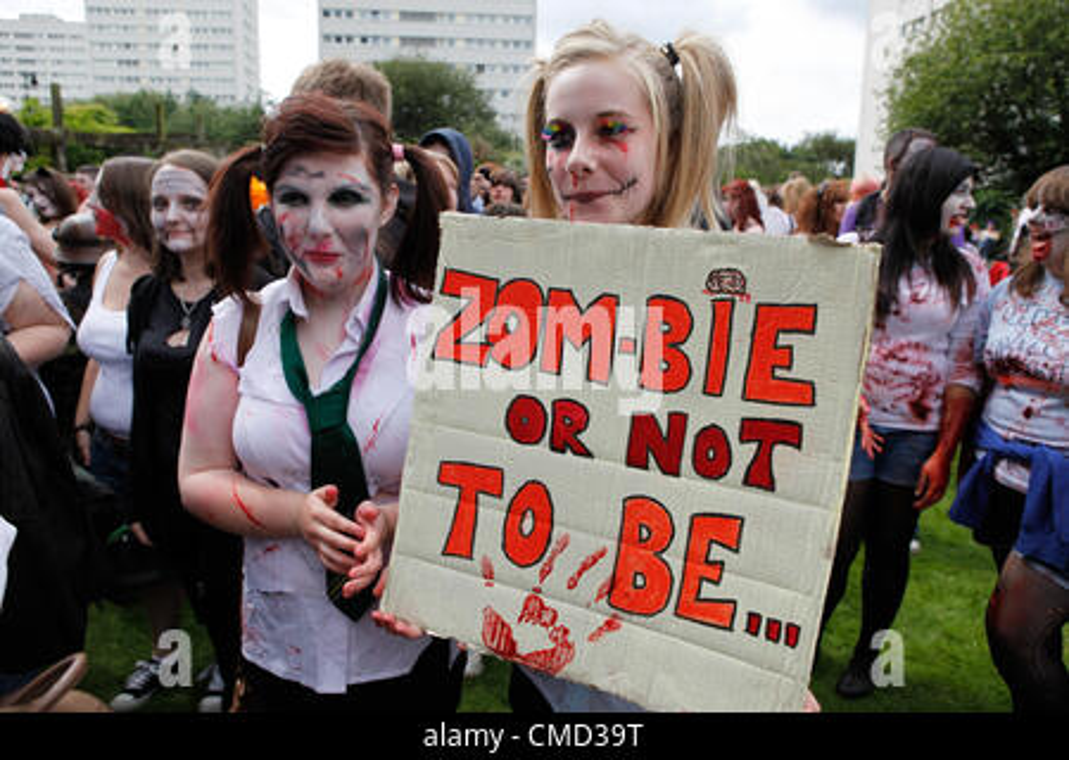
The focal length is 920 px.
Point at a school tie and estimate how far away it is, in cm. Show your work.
Pixel: (333, 438)
Endpoints: (352, 618), (378, 271)
Size in the image = √((378 − 352)² + (618 − 271)²) = 348 px
Physical size ≈ 39.6 cm
Depth = focal length × physical size ÷ size in the image = 920 × 39.6 ÷ 348 = 104.7 cm
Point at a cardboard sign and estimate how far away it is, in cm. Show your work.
Pixel: (635, 457)
Endpoints: (602, 689), (663, 233)
Size in the image = √((663 − 602)² + (689 − 233)²) = 460 px
Physical size ≈ 43.4 cm
Depth = focal length × physical size ÷ size in the image = 920 × 43.4 ÷ 460 = 86.8 cm
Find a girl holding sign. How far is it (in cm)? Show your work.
Pixel: (623, 174)
Endpoints: (542, 711), (637, 36)
Size in the image = √((637 − 542)² + (711 − 36)²) = 682 px
Physical size ≈ 74.1 cm
Depth = focal length × physical size ÷ size in the image = 920 × 74.1 ÷ 682 = 100.0 cm
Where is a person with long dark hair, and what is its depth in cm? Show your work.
Pixel: (317, 407)
Endpoints: (312, 93), (321, 706)
Size in the image = √((321 − 312)² + (706 − 93)²) = 613 px
Physical size ≈ 72.3 cm
Depth = focal length × physical size ÷ size in the image = 920 × 72.3 ÷ 613 = 108.5 cm
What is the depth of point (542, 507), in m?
0.900
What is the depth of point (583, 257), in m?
0.890
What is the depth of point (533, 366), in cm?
90.3
